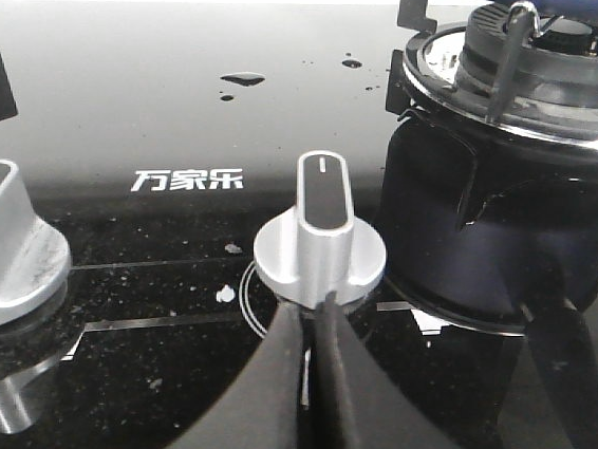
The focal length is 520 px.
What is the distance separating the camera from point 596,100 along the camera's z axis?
0.26 m

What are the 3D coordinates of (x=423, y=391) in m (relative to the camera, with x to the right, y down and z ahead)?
(0.036, 0.048, 0.153)

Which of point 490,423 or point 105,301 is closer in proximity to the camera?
point 490,423

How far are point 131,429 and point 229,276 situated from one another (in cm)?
6.0

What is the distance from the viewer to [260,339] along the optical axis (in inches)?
6.34

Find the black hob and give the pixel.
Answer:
[172,99]

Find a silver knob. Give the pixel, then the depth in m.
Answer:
[319, 240], 0.140 m

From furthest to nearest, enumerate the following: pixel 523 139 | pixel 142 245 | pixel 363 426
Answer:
1. pixel 523 139
2. pixel 142 245
3. pixel 363 426

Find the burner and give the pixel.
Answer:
[546,61]

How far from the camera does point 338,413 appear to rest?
0.251ft

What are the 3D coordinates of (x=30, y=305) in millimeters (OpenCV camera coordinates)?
(-78, 23, 155)

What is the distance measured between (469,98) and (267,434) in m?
0.25

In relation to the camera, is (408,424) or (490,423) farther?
(490,423)

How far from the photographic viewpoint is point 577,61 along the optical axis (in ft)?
0.83

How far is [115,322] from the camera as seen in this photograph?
0.17 metres

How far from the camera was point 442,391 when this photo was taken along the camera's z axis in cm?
15.3

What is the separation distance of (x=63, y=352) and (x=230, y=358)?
0.163ft

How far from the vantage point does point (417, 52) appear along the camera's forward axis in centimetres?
33.2

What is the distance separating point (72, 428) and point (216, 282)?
61 millimetres

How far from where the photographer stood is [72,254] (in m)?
0.20
